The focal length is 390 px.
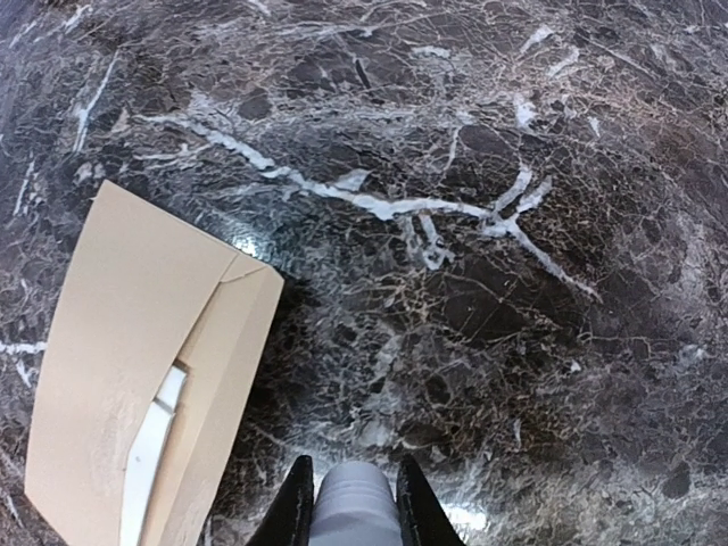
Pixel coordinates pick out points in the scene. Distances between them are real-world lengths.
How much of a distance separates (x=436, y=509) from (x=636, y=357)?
0.346 ft

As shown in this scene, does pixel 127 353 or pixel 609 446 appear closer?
pixel 609 446

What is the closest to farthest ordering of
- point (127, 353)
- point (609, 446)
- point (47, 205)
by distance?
point (609, 446) → point (127, 353) → point (47, 205)

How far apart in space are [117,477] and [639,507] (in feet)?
0.778

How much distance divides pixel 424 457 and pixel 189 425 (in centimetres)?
9.6

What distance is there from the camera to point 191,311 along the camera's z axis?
15.1 cm

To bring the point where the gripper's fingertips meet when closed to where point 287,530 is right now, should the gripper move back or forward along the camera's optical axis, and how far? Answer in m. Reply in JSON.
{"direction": "back", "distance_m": 0.032}

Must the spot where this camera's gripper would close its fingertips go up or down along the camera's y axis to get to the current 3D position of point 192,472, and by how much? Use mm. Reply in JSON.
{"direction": "down", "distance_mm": 29}

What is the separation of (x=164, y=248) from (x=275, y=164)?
61mm

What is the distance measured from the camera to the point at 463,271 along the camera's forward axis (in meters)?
0.135

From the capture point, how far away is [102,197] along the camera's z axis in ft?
0.551

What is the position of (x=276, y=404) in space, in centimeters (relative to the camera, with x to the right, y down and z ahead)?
(-3.0, 5.1, 14.4)

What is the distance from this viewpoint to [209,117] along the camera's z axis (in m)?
0.163

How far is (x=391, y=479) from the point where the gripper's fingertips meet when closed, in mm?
48

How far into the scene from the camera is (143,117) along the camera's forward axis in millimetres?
172

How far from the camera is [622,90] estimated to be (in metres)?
0.128

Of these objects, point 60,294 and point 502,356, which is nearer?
point 502,356

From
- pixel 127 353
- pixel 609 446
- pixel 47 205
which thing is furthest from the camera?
pixel 47 205

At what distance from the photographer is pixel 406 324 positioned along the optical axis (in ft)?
0.451

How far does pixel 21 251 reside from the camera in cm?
18.6

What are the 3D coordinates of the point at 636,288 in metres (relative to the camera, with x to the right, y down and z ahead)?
(0.107, 0.006, 0.121)

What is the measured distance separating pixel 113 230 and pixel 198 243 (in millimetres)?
54

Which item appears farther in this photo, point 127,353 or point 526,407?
point 127,353

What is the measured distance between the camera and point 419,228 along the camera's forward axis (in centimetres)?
14.0

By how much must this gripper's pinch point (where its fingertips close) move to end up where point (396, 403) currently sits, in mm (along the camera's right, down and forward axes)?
(15, -5, 42)

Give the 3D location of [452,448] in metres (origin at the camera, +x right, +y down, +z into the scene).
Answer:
(0.036, 0.064, 0.130)

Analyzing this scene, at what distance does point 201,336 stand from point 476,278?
0.355ft
